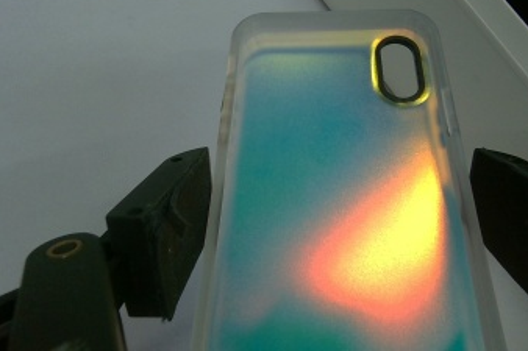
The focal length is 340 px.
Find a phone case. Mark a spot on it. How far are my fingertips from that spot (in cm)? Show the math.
Where the fingertips would meet: at (335, 183), depth ≈ 11.2 cm
Phone case: at (344, 264), depth ≈ 7.8 cm
Ahead = object depth − fingertip depth = 7.8 − 11.2 = -3.4 cm
Right of the fingertips ≈ -0.1 cm
Down from the fingertips ≈ 1.7 cm
Straight-line distance = √(ahead² + right² + down²) = √((-3.4)² + (-0.1)² + 1.7²) = 3.8 cm
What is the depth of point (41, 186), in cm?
13.8
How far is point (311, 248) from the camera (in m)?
0.080
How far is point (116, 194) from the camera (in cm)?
15.1
